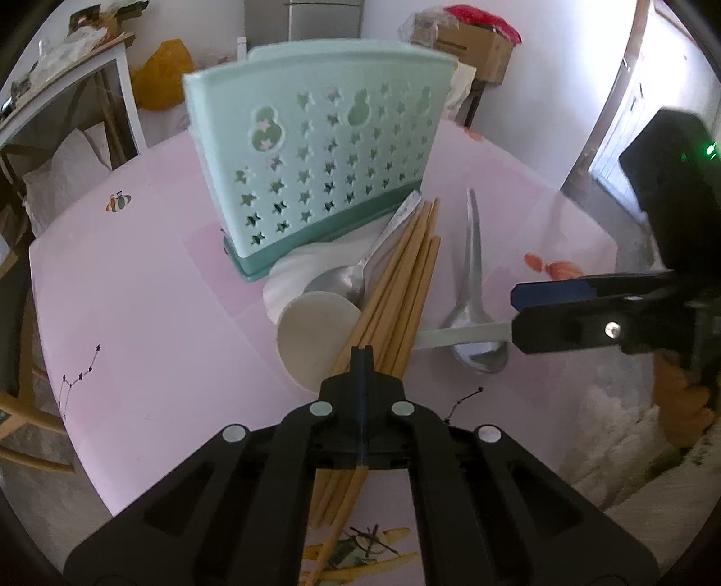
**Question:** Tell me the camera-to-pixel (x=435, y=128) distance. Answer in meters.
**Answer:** 0.196 m.

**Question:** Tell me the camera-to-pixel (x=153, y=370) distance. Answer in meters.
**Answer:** 0.136 m.

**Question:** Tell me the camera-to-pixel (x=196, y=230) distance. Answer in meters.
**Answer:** 0.206 m.

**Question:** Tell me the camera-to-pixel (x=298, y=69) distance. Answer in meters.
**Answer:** 0.096 m.

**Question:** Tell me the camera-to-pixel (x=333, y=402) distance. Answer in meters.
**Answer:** 0.086 m.

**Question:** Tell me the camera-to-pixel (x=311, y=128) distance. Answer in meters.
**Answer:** 0.130 m.

